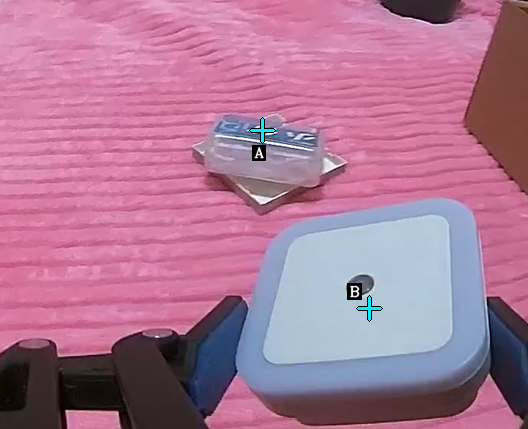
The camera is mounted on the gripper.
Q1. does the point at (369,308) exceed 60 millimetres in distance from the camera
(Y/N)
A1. Y

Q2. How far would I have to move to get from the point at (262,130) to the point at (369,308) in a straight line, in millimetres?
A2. approximately 291 millimetres

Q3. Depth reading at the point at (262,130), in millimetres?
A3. approximately 407 millimetres

